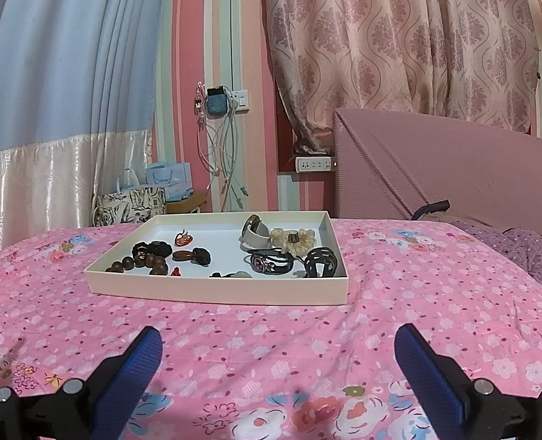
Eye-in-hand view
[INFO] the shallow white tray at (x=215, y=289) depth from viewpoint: 30.2 cm
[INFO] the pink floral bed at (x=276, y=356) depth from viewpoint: 21.8 cm
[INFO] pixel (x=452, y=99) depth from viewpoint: 100.7 cm
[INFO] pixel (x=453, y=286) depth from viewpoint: 29.2 cm
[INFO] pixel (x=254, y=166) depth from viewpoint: 118.7 cm
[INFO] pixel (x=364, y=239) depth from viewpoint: 43.8 cm
